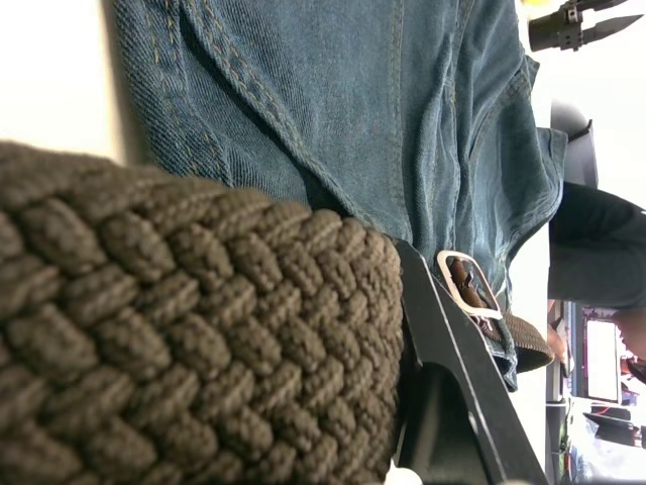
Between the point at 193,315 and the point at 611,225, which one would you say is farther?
the point at 611,225

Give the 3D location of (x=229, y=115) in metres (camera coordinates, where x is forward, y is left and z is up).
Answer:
(0.124, 0.028, 0.040)

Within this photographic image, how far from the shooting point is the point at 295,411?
0.051m

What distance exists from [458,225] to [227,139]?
0.186m

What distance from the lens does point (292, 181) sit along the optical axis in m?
0.146

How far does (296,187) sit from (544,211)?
0.385 meters

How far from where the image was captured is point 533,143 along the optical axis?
38.7 cm

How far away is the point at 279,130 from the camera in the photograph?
5.34 inches

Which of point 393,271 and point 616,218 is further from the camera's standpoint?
point 616,218

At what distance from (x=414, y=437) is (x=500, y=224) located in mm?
339

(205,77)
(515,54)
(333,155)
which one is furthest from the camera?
(515,54)

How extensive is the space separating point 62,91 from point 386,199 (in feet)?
0.460

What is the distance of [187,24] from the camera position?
112 mm

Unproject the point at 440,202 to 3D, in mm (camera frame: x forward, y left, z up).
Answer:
(237, -72, 24)

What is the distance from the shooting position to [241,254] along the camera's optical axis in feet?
0.171

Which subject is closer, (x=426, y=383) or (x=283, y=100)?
(x=426, y=383)

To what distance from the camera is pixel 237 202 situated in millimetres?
54

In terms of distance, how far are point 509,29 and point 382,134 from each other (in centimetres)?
20.9

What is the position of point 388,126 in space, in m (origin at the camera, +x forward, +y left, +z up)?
(0.203, -0.035, 0.059)

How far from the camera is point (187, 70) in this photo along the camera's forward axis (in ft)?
0.371

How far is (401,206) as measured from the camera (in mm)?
206

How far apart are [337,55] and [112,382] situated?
16.9 centimetres

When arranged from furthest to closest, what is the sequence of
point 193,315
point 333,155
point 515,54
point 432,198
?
point 515,54, point 432,198, point 333,155, point 193,315
